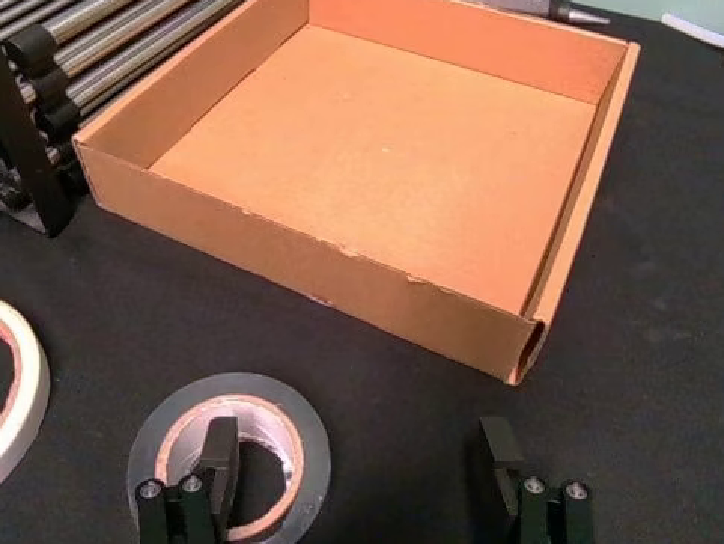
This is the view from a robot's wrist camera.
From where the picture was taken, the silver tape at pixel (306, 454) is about 18.8 centimeters away.
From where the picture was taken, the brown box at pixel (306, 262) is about 22.4 centimeters away.
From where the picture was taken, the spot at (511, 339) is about 20.3 centimeters away.
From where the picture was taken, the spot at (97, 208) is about 26.8 centimeters away.
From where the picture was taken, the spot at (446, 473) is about 19.8 centimeters away.
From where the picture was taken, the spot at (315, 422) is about 19.5 centimeters away.
